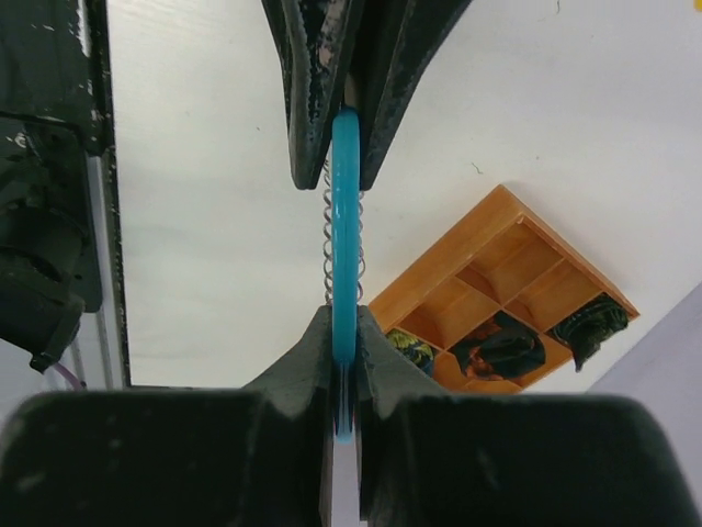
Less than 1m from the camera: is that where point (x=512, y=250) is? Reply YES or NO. YES
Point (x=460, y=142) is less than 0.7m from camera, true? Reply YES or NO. YES
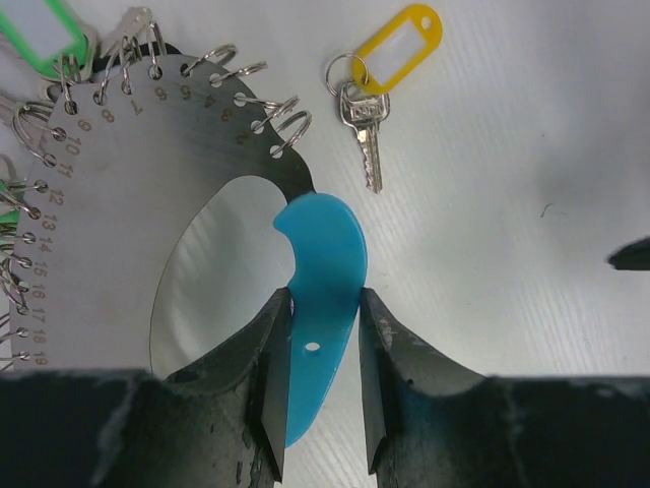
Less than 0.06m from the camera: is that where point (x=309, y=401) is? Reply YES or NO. NO
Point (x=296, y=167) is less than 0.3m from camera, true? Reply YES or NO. YES
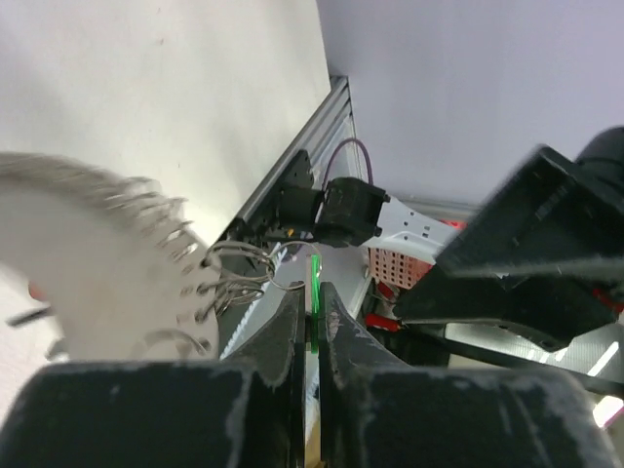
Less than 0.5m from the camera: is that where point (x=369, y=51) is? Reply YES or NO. NO
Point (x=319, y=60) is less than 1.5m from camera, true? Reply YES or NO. YES
